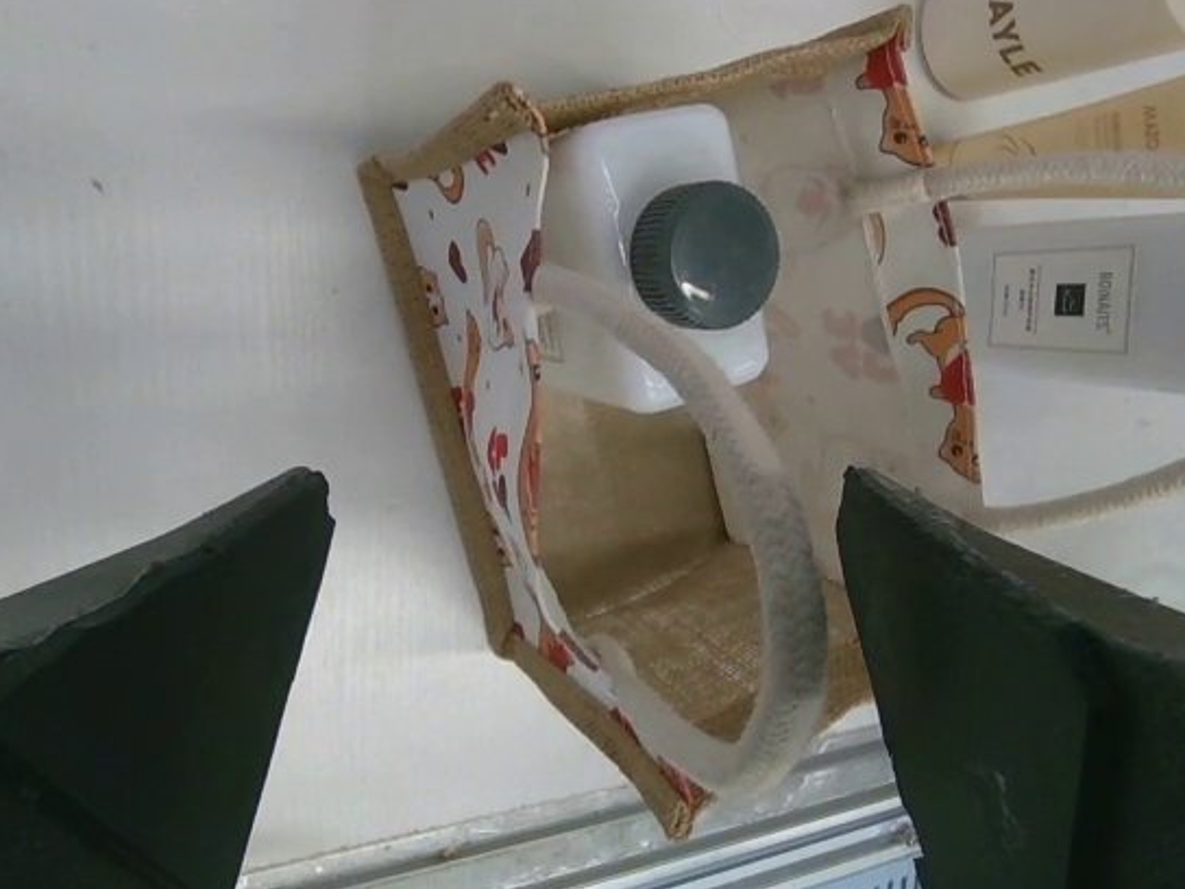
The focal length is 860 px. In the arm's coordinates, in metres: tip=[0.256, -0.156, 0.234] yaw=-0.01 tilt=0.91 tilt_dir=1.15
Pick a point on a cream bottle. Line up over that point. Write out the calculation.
Cream bottle: pixel (1162, 303)
Spot straight below the gripper: (345, 390)
Offset right in the image ≈ 0.305 m
Offset up in the image ≈ 0.036 m
Image right, in the arm's axes = (cos(yaw), sin(yaw)) = (cos(-0.01), sin(-0.01)) = (1.000, -0.010)
Image up, in the arm's axes = (-sin(yaw), cos(yaw)) = (0.010, 1.000)
Move = offset right × image right + offset up × image up = 0.305 × (1.000, -0.010) + 0.036 × (0.010, 1.000) = (0.305, 0.033) m
New position = tip + move = (0.256, -0.156) + (0.305, 0.033) = (0.561, -0.123) m
Length of the move = √(0.305² + 0.033²) = 0.307 m
Lined up already (within 0.02 m)? 0.307 ≥ 0.02, so no
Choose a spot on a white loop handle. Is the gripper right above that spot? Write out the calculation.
White loop handle: pixel (741, 768)
Spot straight below the gripper: (345, 390)
Offset right in the image ≈ 0.018 m
Offset up in the image ≈ -0.046 m
Image right, in the arm's axes = (cos(yaw), sin(yaw)) = (cos(-0.01), sin(-0.01)) = (1.000, -0.010)
Image up, in the arm's axes = (-sin(yaw), cos(yaw)) = (0.010, 1.000)
Move = offset right × image right + offset up × image up = 0.018 × (1.000, -0.010) + (-0.046) × (0.010, 1.000) = (0.018, -0.046) m
New position = tip + move = (0.256, -0.156) + (0.018, -0.046) = (0.274, -0.202) m
Length of the move = √(0.018² + (-0.046)²) = 0.049 m
Lined up (within 0.02 m)? 0.049 ≥ 0.02, so no
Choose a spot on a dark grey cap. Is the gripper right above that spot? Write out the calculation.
Dark grey cap: pixel (702, 249)
Spot straight below the gripper: (345, 390)
Offset right in the image ≈ 0.048 m
Offset up in the image ≈ 0.044 m
Image right, in the arm's axes = (cos(yaw), sin(yaw)) = (cos(-0.01), sin(-0.01)) = (1.000, -0.010)
Image up, in the arm's axes = (-sin(yaw), cos(yaw)) = (0.010, 1.000)
Move = offset right × image right + offset up × image up = 0.048 × (1.000, -0.010) + 0.044 × (0.010, 1.000) = (0.048, 0.044) m
New position = tip + move = (0.256, -0.156) + (0.048, 0.044) = (0.304, -0.112) m
Length of the move = √(0.048² + 0.044²) = 0.065 m
Lined up (within 0.02 m)? 0.065 ≥ 0.02, so no
